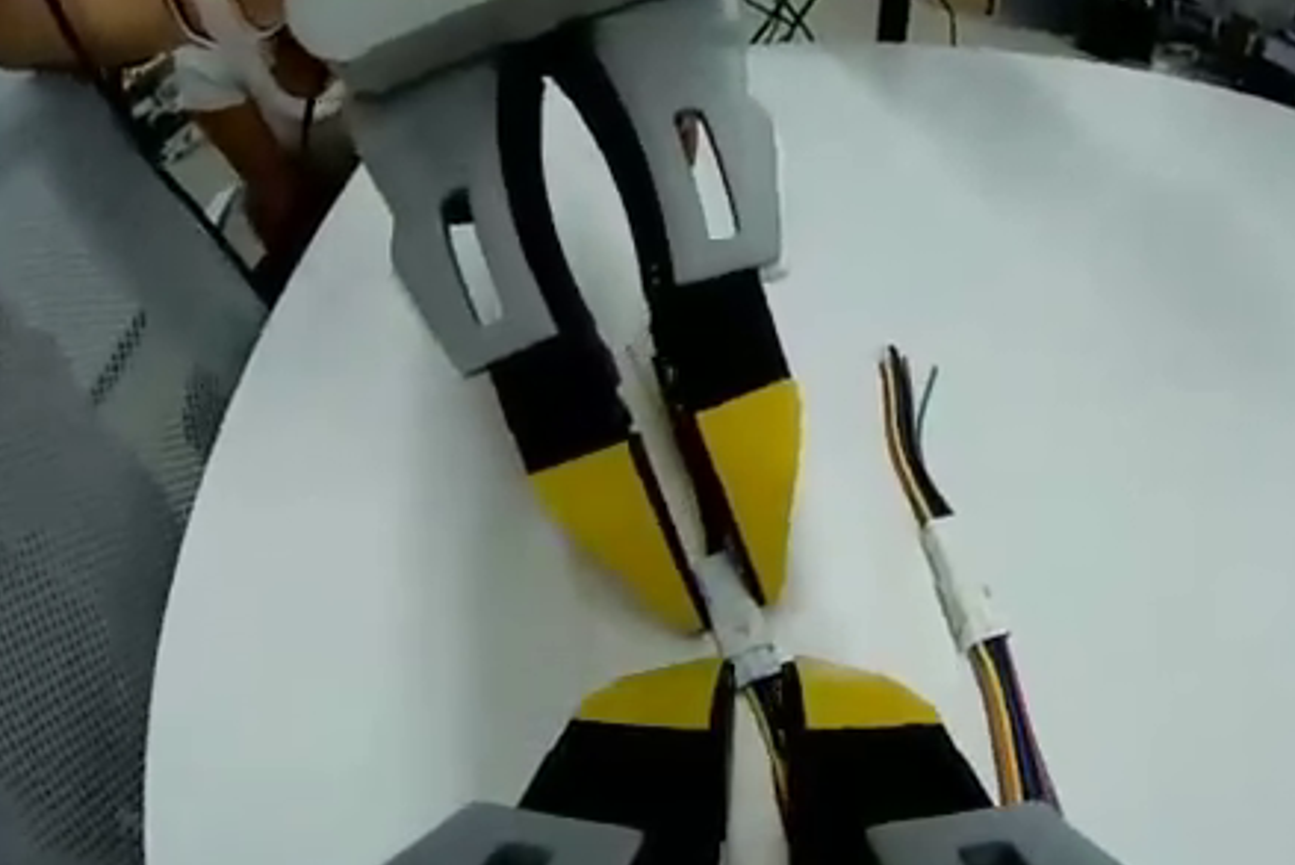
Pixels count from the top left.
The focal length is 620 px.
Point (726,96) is 3.7 in above the work surface.
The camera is 5.3 in above the work surface.
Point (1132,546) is 0.0 in above the work surface.
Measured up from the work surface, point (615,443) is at 1.8 in.
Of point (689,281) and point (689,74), point (689,74) is higher.
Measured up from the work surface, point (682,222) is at 2.9 in.
